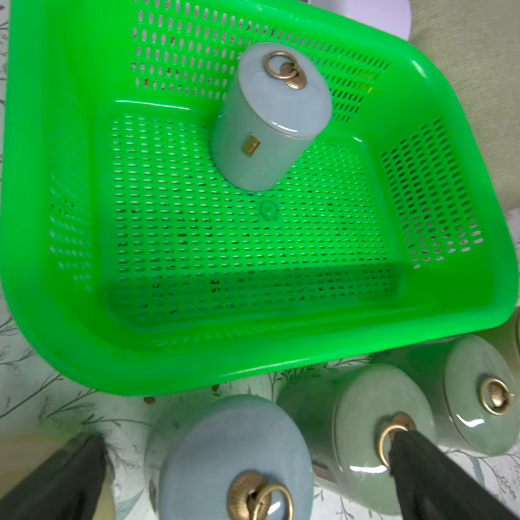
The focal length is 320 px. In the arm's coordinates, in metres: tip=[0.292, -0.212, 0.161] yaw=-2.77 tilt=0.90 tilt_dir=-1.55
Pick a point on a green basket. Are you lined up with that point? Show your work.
Green basket: at (178, 283)
Spot straight below the gripper: (201, 429)
Gap right in the image ≈ -0.004 m
Gap up in the image ≈ 0.093 m
Image right, in the arm's axes = (cos(yaw), sin(yaw)) = (cos(-2.77), sin(-2.77)) = (-0.932, -0.363)
Image up, in the arm's axes = (-sin(yaw), cos(yaw)) = (0.363, -0.932)
Move = gap right · image right + gap up · image up = -0.004 · (-0.932, -0.363) + 0.093 · (0.363, -0.932) = (0.037, -0.085) m
Goal = tip + move = (0.292, -0.212) + (0.037, -0.085) = (0.329, -0.297) m
Distance to move = √(0.037² + (-0.085)²) = 0.093 m
Lined up (within 0.02 m)? 0.093 ≥ 0.02, so no
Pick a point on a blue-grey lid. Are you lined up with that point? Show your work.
Blue-grey lid: at (295, 112)
Spot straight below the gripper: (201, 429)
Gap right in the image ≈ 0.055 m
Gap up in the image ≈ 0.194 m
Image right, in the arm's axes = (cos(yaw), sin(yaw)) = (cos(-2.77), sin(-2.77)) = (-0.932, -0.363)
Image up, in the arm's axes = (-sin(yaw), cos(yaw)) = (0.363, -0.932)
Move = gap right · image right + gap up · image up = 0.055 · (-0.932, -0.363) + 0.194 · (0.363, -0.932) = (0.019, -0.201) m
Goal = tip + move = (0.292, -0.212) + (0.019, -0.201) = (0.311, -0.413) m
Distance to move = √(0.019² + (-0.201)²) = 0.202 m
Lined up (within 0.02 m)? 0.202 ≥ 0.02, so no
